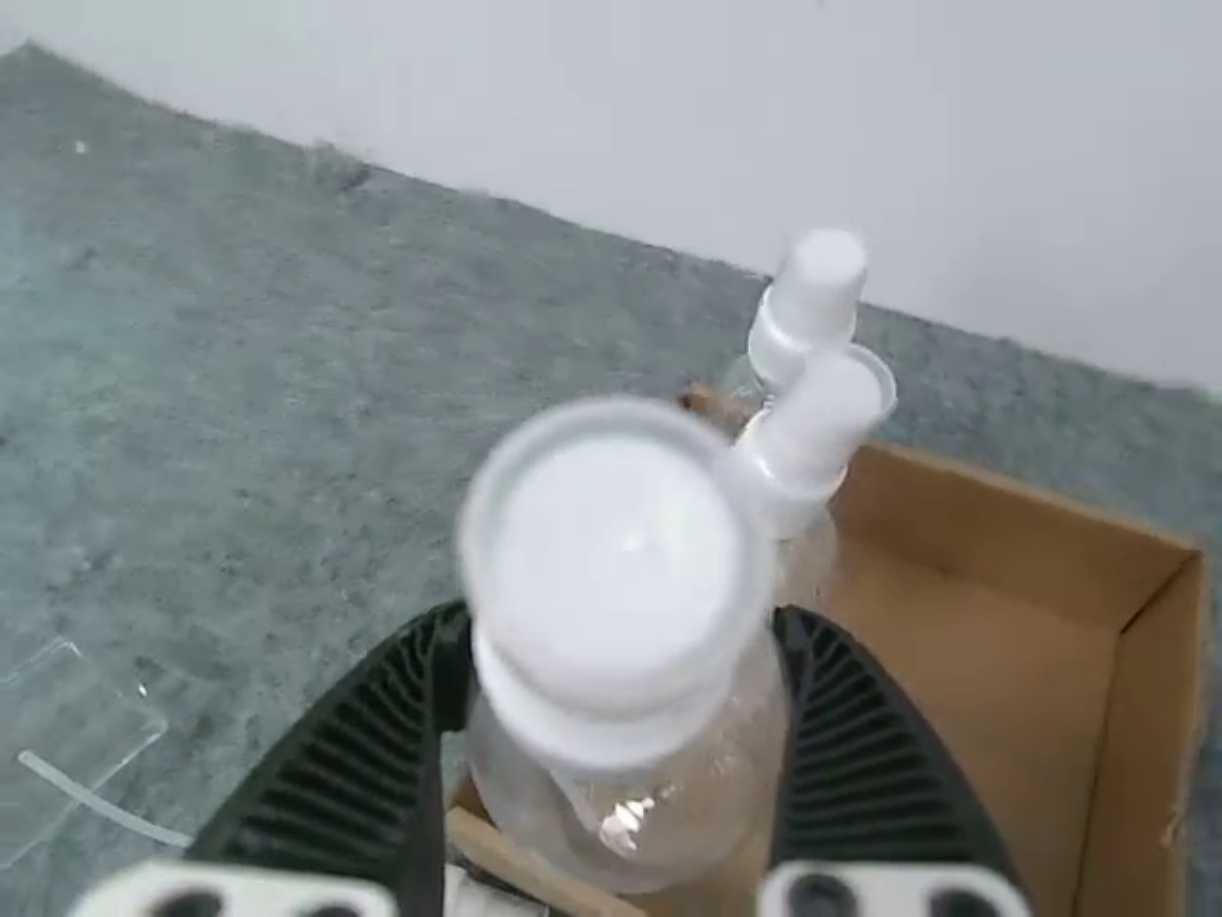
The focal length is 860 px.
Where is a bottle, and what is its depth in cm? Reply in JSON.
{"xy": [808, 304], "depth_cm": 18.9}
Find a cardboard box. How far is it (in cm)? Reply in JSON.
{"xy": [1041, 621], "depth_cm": 28.5}
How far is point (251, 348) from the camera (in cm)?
39.2
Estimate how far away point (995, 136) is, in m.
0.311
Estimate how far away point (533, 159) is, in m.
0.421
